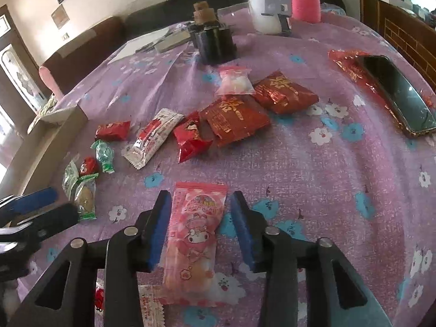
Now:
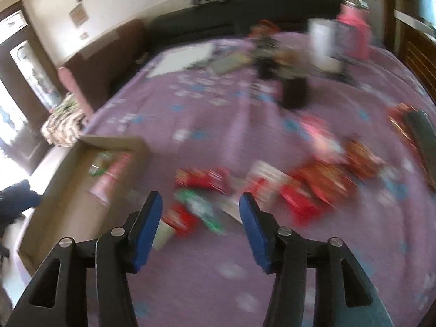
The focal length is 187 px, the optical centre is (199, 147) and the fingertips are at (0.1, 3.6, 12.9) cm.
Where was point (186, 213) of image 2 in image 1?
[94, 162]
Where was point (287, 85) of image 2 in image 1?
[204, 41]
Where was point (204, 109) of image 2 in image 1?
[136, 79]
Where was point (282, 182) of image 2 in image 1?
[175, 121]
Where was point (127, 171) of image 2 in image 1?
[59, 133]
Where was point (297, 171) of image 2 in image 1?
[198, 112]
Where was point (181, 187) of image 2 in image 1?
[96, 140]
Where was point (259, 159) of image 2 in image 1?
[166, 108]
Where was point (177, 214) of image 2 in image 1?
[87, 163]
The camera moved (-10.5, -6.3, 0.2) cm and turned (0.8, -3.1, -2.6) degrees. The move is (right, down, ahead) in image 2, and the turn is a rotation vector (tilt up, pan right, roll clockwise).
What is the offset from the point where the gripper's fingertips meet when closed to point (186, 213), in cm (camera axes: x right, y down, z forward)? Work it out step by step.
Same point in image 1: (94, 162)
Lens distortion: too large to triangulate
Estimated depth: about 20.1 cm
Right of the camera: about -1.4 cm
Down from the camera: about 7.5 cm
From the fingertips = (right, down, depth) - fingertips = (-1.4, 7.5, 20.1) - (0.1, 3.6, 12.9) = (-1.5, 3.9, 7.2) cm
Would closing now pinch that exact spot? no
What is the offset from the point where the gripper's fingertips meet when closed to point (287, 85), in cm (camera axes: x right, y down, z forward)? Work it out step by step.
Same point in image 1: (204, 41)
Lens distortion: too large to triangulate
Estimated depth: about 24.8 cm
Right of the camera: about 13.4 cm
Down from the camera: about -9.2 cm
From the fingertips = (right, down, depth) - fingertips = (13.4, -9.2, 24.8) - (0.1, 3.6, 12.9) = (13.3, -12.8, 11.9) cm
Would closing now pinch that exact spot? no
